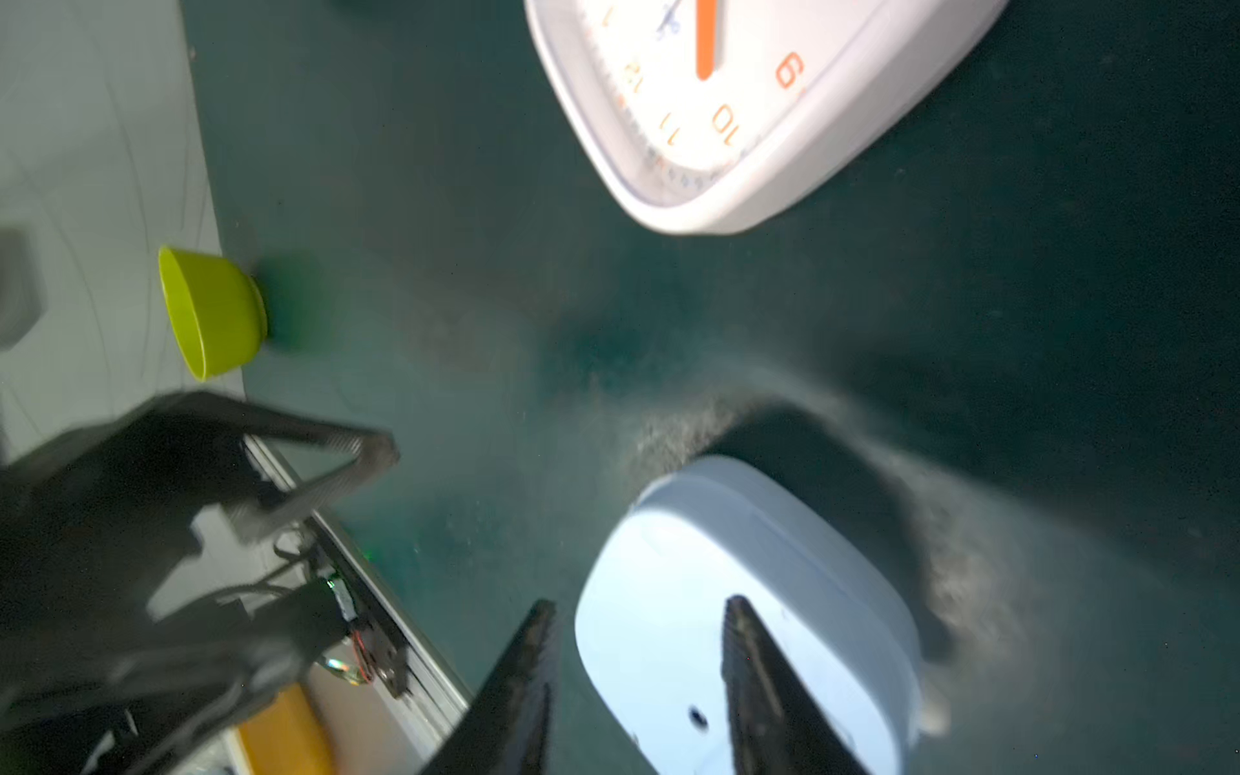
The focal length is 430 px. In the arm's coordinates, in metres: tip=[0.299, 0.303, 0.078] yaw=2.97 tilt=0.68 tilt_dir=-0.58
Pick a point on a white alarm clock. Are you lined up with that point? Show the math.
White alarm clock: at (721, 101)
Spot straight below the gripper: (692, 565)
Error right in the picture ≈ 0.002 m
Error up in the picture ≈ 0.105 m
Picture right, in the arm's axes = (cos(yaw), sin(yaw)) = (cos(2.97), sin(2.97)) = (-0.985, 0.171)
Picture up, in the arm's axes = (-sin(yaw), cos(yaw)) = (-0.171, -0.985)
Move = error right · picture right + error up · picture up = 0.002 · (-0.985, 0.171) + 0.105 · (-0.171, -0.985) = (-0.020, -0.103) m
Goal = tip + move = (0.299, 0.303) + (-0.020, -0.103) = (0.279, 0.200) m
Length of the move = √((-0.020)² + (-0.103)²) = 0.105 m
Lined up (within 0.02 m)? 0.105 ≥ 0.02, so no
